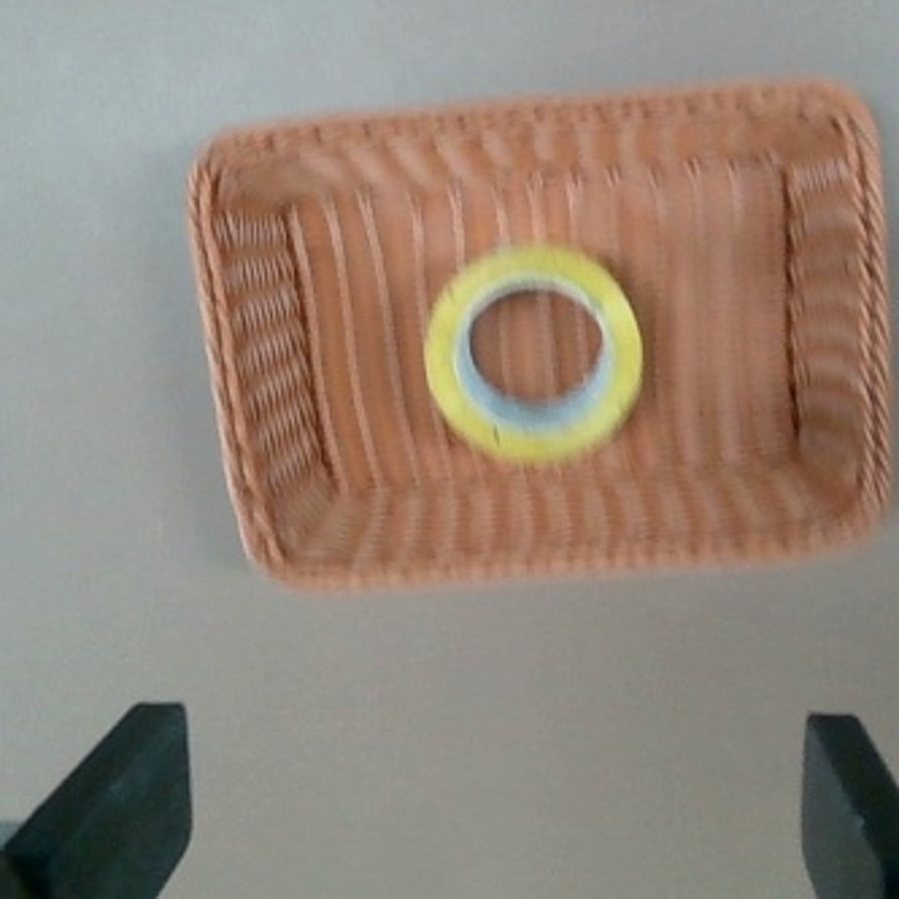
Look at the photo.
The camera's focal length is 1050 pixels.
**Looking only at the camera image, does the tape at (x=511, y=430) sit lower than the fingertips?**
No

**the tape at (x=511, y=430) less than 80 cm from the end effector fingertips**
Yes

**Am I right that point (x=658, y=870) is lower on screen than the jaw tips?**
Yes

